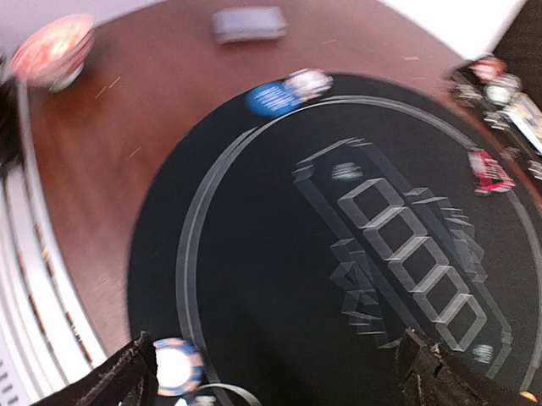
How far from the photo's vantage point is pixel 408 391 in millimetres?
80

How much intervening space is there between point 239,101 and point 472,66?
1.337 ft

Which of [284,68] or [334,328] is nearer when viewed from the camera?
[334,328]

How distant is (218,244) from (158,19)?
0.383 m

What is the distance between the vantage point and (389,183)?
26.2cm

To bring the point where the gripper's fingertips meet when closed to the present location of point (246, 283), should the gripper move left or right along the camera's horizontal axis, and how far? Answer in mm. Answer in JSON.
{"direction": "left", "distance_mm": 23}

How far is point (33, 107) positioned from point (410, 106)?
19.15 inches

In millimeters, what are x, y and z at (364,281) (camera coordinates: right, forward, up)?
(71, 216, -64)

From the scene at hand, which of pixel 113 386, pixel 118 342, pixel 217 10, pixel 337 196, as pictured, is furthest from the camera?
pixel 217 10

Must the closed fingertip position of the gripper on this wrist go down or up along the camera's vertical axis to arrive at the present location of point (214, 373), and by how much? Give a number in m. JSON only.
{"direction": "down", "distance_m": 0.065}

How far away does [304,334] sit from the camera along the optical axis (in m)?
0.192

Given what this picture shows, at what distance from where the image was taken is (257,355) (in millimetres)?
182

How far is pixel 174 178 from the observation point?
0.784ft

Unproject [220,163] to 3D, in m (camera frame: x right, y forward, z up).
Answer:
(-0.048, 0.251, 0.033)

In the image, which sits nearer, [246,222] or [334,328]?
[334,328]

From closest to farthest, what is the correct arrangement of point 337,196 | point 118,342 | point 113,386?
point 113,386 < point 118,342 < point 337,196

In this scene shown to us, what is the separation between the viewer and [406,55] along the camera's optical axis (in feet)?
1.284

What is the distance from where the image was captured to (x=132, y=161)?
0.245 meters

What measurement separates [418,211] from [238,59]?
0.895 feet

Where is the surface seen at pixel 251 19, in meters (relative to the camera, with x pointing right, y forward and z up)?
(-0.033, 0.349, 0.256)

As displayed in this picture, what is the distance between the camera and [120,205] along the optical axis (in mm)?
223

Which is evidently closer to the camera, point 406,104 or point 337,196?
point 337,196

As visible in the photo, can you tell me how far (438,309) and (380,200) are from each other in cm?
11.3

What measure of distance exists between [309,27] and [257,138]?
0.832ft

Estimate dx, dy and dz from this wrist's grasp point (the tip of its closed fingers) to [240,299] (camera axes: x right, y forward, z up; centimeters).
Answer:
(-2.7, 10.8, -1.7)

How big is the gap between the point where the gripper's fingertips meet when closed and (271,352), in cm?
10.6

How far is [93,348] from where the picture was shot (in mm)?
167
